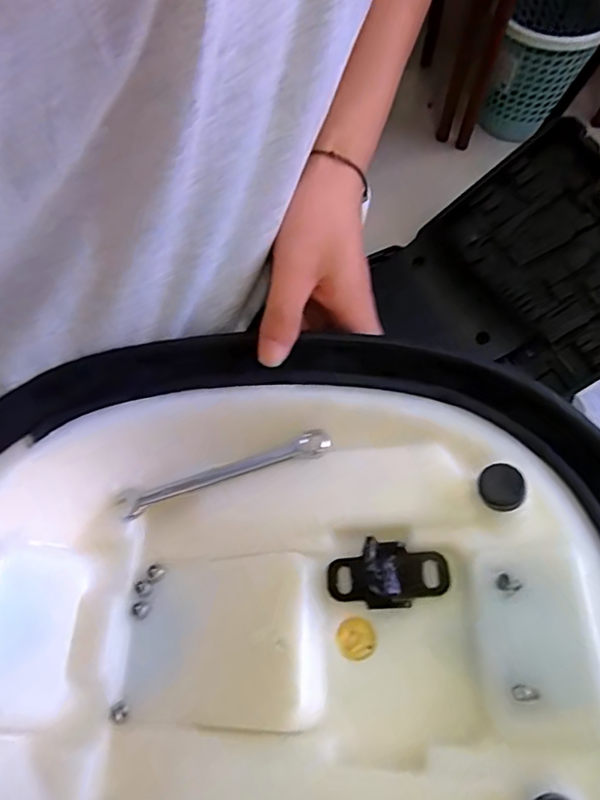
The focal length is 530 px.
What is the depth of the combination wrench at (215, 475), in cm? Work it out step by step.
Edge pixels: (122, 506), (329, 437)
Real size parallel to the image plane ≈ 13.0 cm
Apparent size = √((329 - 122)² + (506 - 437)²) = 218 px
Depth = focal length × real size / apparent size = 530 × 13.0 / 218 = 31.6 cm
